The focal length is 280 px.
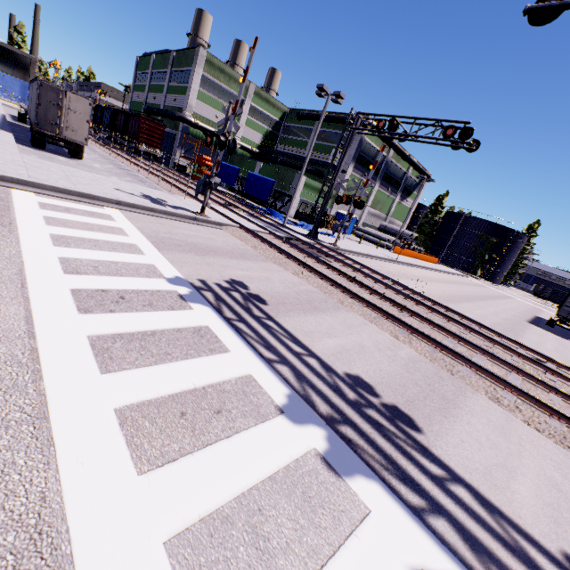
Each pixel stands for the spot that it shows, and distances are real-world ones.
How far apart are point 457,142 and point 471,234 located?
199 ft

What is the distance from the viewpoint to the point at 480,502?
362 cm

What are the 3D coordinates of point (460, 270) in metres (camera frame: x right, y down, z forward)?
(40.11, -3.37, 65.31)

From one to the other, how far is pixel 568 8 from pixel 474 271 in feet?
232

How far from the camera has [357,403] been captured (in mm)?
4641

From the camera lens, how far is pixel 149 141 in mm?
36250

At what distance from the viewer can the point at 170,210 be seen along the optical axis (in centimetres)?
1231

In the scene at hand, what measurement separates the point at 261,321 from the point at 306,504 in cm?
369

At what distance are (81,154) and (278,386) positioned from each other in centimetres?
2318

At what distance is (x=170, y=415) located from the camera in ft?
10.5

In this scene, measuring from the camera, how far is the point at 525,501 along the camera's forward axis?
3.91 meters

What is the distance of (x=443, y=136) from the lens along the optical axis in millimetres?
14828

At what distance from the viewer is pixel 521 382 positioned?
8.16 meters

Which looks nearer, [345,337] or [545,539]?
[545,539]

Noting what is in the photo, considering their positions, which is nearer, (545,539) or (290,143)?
(545,539)

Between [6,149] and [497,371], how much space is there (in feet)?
67.1

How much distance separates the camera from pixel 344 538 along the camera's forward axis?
2641mm

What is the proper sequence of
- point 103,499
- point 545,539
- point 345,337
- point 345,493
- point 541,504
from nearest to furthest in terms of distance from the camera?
1. point 103,499
2. point 345,493
3. point 545,539
4. point 541,504
5. point 345,337

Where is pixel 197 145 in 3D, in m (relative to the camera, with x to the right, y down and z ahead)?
(-12.40, -19.70, 40.28)

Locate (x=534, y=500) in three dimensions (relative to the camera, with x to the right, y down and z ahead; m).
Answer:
(3.52, 3.03, 4.01)

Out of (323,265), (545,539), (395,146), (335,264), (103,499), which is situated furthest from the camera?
(395,146)

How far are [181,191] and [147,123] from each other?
2313cm

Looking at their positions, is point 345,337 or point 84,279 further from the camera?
point 345,337
